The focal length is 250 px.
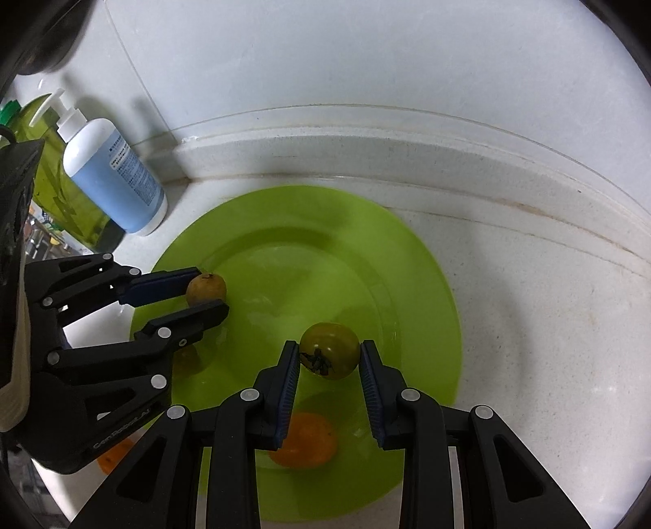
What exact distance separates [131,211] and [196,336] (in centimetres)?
15.5

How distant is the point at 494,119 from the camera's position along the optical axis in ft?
0.41

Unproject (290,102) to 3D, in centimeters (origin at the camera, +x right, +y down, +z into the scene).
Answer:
(-2.9, -13.5, 15.5)

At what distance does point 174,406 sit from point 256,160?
0.658 feet

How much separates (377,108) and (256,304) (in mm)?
161

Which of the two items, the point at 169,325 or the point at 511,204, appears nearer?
the point at 169,325

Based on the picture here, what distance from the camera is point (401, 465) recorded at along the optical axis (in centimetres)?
9.6

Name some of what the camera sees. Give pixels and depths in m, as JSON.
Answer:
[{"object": "orange fruit", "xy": [305, 441], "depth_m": 0.096}, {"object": "green tomato", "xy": [330, 350], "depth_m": 0.105}]

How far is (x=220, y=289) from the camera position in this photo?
146mm

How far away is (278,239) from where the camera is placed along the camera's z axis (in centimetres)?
17.1

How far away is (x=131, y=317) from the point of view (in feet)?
0.56

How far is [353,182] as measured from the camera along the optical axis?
197mm

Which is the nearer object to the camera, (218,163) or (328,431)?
(328,431)

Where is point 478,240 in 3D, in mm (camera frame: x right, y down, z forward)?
(112, -29, 162)

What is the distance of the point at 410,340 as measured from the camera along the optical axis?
0.417 feet

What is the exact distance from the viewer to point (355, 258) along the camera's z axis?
15.6 centimetres

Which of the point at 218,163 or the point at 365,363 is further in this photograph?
the point at 218,163

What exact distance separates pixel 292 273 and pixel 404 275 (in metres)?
0.07
